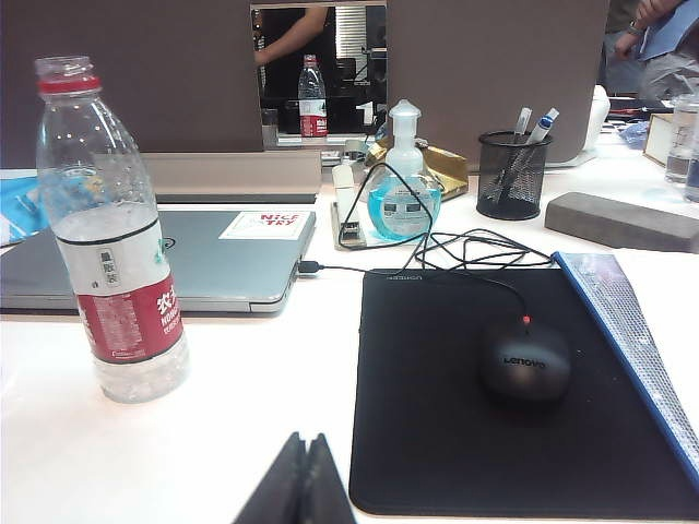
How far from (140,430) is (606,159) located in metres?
0.879

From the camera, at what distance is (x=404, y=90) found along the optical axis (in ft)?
2.511

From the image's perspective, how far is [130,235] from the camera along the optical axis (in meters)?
0.308

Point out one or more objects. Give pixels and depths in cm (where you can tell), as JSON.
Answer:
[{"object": "Lenovo mouse", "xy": [524, 362], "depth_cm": 33.5}, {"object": "closed silver laptop", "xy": [209, 257], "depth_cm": 52.1}, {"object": "mesh pen holder", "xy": [514, 175]}, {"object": "blue-liquid pump dispenser", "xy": [402, 195], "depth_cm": 56.9}]

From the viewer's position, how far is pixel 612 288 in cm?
44.2

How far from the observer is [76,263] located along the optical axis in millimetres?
308

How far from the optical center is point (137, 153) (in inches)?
12.28

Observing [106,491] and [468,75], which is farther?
[468,75]

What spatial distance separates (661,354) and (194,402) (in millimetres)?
339

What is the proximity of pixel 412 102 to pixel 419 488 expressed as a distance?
2.033 ft

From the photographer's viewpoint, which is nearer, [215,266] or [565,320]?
[565,320]

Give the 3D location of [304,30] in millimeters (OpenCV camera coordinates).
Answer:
(-76, -339, 734)

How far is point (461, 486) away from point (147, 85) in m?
0.755

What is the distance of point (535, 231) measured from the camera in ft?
2.013

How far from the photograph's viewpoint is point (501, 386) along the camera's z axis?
0.332 metres

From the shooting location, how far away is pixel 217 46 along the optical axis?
2.478 feet

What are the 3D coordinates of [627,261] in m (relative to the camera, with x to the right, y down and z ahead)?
(0.263, 0.001, 0.484)

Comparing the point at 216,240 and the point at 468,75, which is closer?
the point at 216,240
